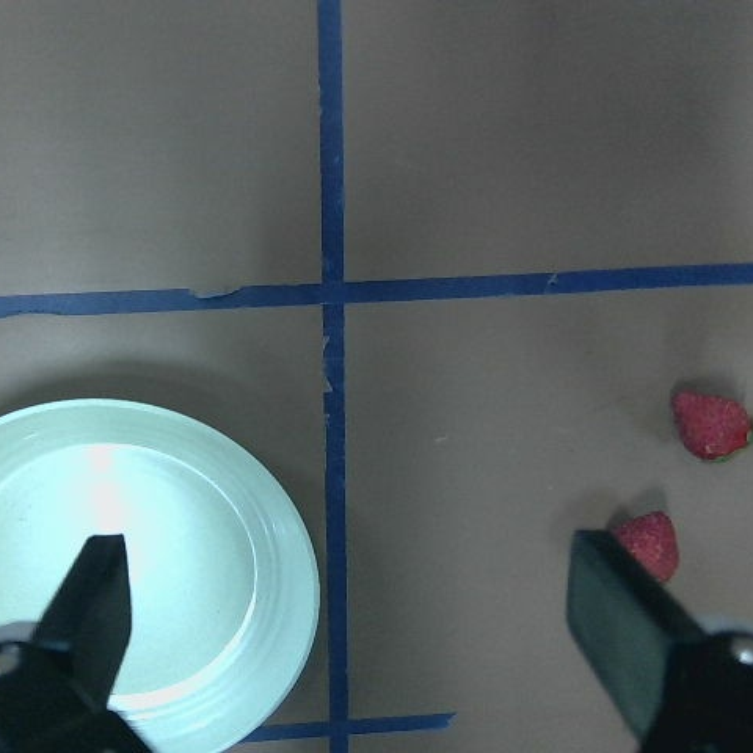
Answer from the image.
**Along the direction of approach, how far does the strawberry located at (716, 424) lie ahead of the tips, in mm? Number only.**
175

**How far left or right of the fingertips is the strawberry located at (716, 424), in mm?**
right by 175

